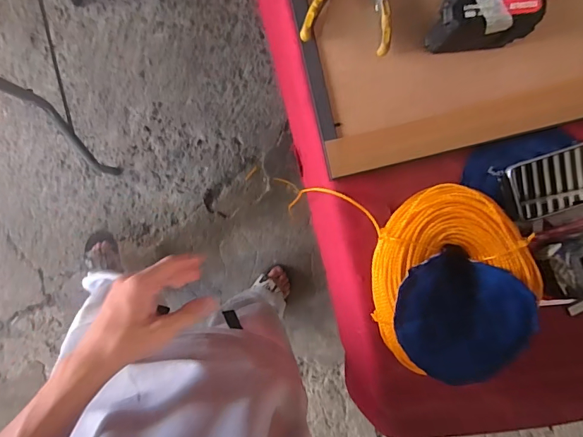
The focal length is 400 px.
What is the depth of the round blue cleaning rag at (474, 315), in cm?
46.2
